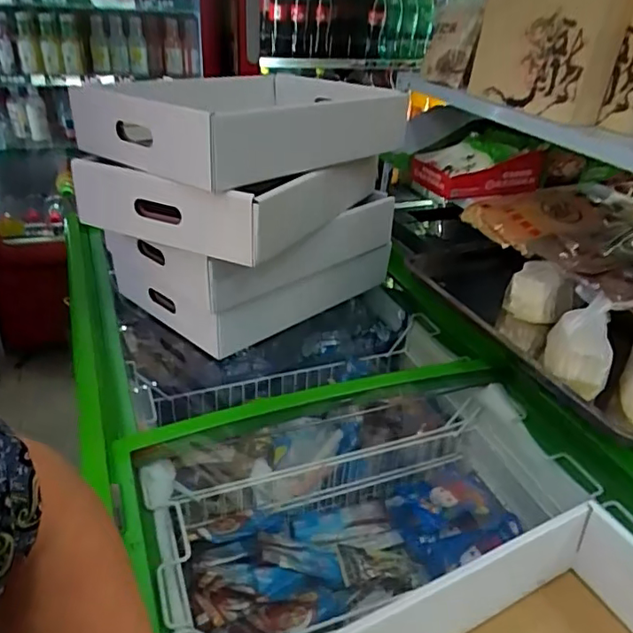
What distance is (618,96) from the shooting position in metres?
1.041

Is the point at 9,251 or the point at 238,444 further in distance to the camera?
the point at 9,251

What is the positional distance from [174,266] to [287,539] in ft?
1.610

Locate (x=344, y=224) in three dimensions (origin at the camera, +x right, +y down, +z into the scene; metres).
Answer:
(0.055, -0.179, 1.088)

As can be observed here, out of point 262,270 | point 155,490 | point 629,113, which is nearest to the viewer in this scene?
point 155,490

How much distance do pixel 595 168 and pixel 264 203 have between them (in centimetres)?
104.7

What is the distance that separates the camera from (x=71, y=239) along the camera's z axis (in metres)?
1.494

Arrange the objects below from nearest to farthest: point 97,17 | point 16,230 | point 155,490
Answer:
point 155,490
point 97,17
point 16,230

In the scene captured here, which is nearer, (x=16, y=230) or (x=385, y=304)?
(x=385, y=304)

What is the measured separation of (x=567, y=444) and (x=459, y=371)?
0.215 m

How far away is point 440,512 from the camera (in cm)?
102.6

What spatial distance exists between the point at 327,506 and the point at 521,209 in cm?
71.8

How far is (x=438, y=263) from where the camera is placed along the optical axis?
1318 millimetres

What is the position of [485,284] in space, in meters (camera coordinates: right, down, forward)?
(0.407, -0.078, 1.343)

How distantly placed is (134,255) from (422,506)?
70.3cm

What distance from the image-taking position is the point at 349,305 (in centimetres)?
136.1

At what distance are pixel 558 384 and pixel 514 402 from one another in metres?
0.123

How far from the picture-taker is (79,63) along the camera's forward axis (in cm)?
180.5

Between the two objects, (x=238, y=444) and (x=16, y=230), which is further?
(x=16, y=230)

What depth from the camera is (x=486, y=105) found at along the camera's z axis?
1280 mm

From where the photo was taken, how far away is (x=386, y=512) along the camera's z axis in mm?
1061

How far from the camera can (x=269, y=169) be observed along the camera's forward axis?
909mm

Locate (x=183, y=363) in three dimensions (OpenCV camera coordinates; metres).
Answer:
(-0.271, 0.095, 1.133)
